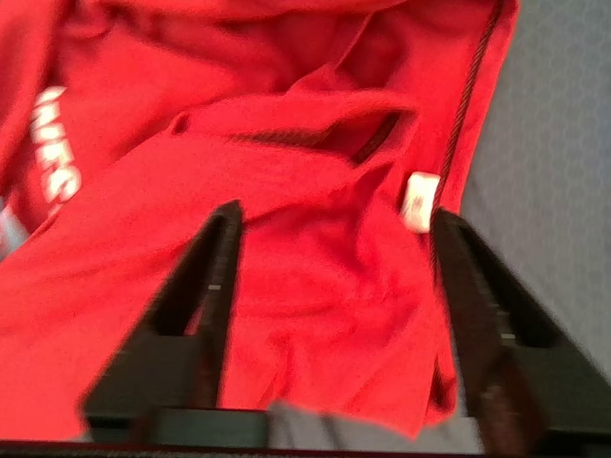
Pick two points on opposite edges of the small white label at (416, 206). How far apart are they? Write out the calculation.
Real size ≈ 2.8 cm
Edge pixels: (412, 230), (424, 172)
Size in pixels = √((424 − 412)² + (230 − 172)²) = 59 px
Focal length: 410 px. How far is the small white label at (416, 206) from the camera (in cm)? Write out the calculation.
Depth = focal length × real size ÷ size in pixels = 410 × 2.8 ÷ 59 = 19.5 cm
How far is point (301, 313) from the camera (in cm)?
19.8
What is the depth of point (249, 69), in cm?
17.5
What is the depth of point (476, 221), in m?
0.198
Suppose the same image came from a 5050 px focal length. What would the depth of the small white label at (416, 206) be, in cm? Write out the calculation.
Depth = focal length × real size ÷ size in pixels = 5050 × 2.8 ÷ 59 = 239.7 cm
